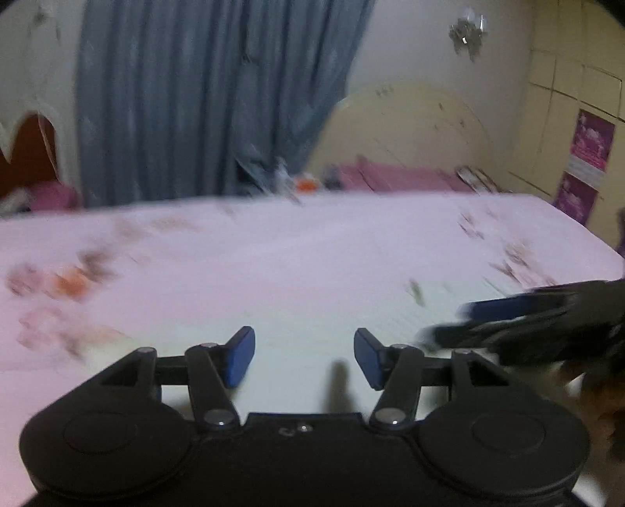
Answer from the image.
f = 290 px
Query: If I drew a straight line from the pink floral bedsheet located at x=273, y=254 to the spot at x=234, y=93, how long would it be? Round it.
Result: Best guess: 116 cm.
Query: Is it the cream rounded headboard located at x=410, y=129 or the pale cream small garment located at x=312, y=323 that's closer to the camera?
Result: That would be the pale cream small garment.
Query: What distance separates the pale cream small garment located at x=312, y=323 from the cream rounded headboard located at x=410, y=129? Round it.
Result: Roughly 172 cm.
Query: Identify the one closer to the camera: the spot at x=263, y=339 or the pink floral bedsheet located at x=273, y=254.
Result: That would be the spot at x=263, y=339.
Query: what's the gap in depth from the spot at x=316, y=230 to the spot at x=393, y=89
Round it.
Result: The spot at x=393, y=89 is farther by 104 cm.
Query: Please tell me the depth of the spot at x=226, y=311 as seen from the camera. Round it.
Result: Roughly 22 cm.
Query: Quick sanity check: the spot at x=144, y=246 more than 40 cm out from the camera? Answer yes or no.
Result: no
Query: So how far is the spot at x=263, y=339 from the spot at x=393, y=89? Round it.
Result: Looks like 167 cm.
